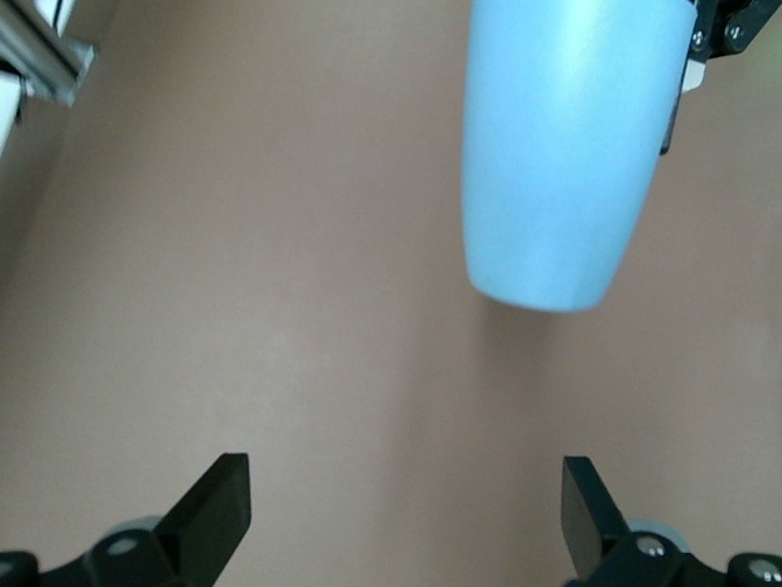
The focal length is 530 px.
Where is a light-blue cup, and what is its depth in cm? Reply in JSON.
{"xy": [578, 54], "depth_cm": 16.2}
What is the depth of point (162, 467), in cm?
51.7
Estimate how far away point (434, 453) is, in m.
0.566
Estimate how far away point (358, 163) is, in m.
0.623
